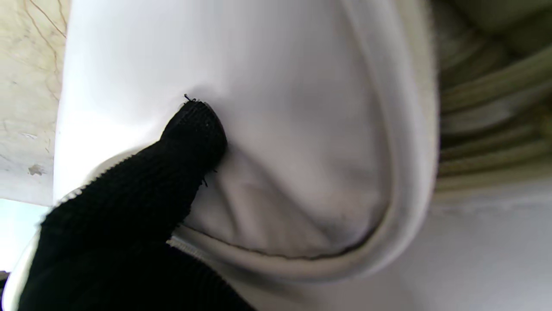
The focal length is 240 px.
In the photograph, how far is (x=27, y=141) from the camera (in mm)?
268

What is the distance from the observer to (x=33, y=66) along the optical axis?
6.09 inches

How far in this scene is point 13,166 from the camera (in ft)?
1.164

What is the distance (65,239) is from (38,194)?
69.3 cm

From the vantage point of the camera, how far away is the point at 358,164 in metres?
0.077

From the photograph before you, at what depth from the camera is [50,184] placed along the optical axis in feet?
1.476

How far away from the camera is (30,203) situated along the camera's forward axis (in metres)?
0.685

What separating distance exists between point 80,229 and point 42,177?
50.2 centimetres

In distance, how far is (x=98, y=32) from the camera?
0.386ft

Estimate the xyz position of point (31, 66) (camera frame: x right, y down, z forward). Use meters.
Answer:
(-0.160, -0.065, 0.155)

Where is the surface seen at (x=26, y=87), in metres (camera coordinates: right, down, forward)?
(-0.185, -0.058, 0.176)

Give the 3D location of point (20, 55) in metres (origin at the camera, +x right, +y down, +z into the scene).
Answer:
(-0.158, -0.068, 0.146)

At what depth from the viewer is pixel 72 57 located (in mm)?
136

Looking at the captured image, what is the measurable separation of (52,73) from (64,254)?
0.174 meters

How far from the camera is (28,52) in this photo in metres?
0.143
